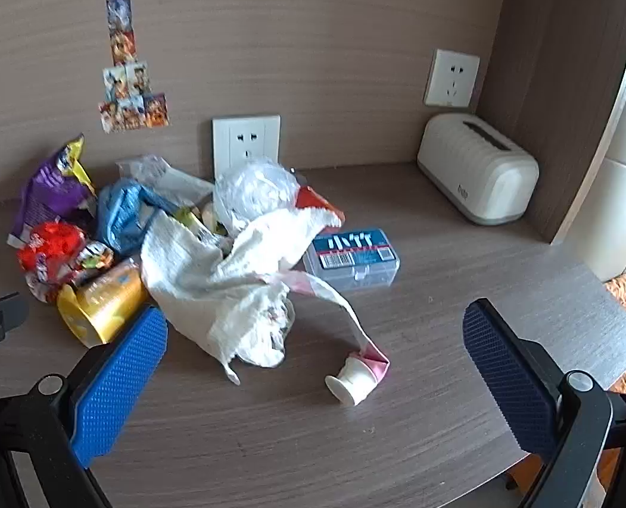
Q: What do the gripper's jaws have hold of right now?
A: The gripper's jaws are open and aren't holding anything.
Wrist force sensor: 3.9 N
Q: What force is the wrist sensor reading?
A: 3.9 N
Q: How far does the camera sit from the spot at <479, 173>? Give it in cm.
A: 40.8 centimetres
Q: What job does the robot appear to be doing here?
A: Clearing trash off a desk
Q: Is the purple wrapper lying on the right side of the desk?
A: No, the purple wrapper is on the left side of the desk.
